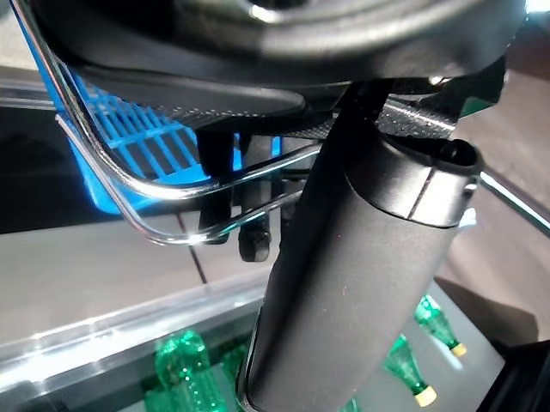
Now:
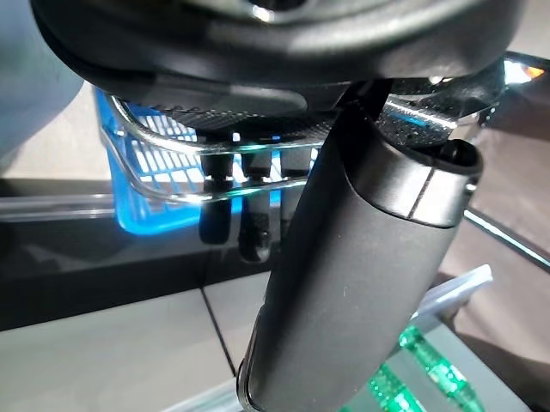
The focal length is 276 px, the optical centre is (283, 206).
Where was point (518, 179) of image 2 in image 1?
[520, 123]
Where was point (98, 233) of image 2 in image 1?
[48, 133]
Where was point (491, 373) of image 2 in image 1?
[459, 310]
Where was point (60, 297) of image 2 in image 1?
[11, 206]
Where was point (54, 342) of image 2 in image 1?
[9, 254]
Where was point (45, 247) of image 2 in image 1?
out of view
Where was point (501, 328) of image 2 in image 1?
[474, 272]
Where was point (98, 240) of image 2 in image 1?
[49, 142]
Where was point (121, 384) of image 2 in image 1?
[86, 299]
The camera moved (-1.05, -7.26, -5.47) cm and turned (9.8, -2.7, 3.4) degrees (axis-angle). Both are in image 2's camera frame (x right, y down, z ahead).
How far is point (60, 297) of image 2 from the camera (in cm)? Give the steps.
In image 1: (11, 206)
Lens distortion: small
Corrected for the turn = (11, 206) rotated by (-9.8, 2.7, -3.4) degrees = (32, 268)
Shift in y = 268 - 297 = -29 px
Pixels from centre = 268 - 206 = 62 px
Depth = (focal length * move down - pixels from centre * move ahead) / shift = (276 * (-7.26) - 62 * (-5.47)) / (-29) = (-2003.76 - (-339.14)) / (-29) = -1664.62 / (-29) = 57.4 cm
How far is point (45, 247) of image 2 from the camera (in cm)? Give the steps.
In image 1: out of view, so can't triangulate
Estimated depth ≈ 49.8 cm
